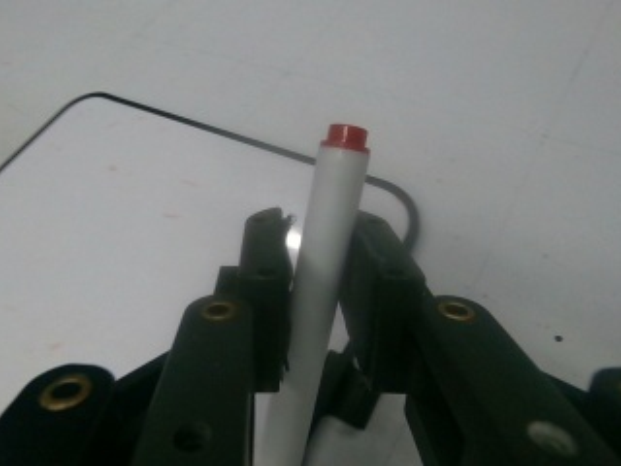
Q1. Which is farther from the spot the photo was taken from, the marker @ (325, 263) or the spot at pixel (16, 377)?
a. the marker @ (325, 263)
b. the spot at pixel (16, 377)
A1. b

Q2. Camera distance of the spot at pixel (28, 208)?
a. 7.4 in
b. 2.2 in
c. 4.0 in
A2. a

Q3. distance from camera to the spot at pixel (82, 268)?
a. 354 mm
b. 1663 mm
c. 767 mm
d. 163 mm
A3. d

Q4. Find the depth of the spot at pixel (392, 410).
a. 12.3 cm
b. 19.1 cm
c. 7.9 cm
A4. a

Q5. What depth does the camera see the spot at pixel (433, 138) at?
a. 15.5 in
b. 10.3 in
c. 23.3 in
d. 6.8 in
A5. d

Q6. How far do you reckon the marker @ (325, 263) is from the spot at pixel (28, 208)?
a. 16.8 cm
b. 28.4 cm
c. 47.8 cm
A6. a

